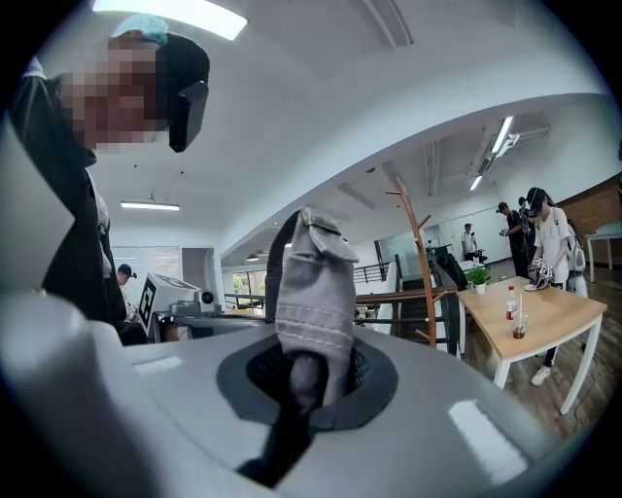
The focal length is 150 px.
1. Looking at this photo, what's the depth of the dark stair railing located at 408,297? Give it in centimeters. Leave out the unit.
99.1
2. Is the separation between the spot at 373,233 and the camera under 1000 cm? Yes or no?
Yes
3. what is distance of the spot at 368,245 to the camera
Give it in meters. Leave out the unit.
8.028
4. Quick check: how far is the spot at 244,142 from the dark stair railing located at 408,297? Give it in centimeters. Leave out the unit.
346.6
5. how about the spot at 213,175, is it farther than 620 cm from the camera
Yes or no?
No
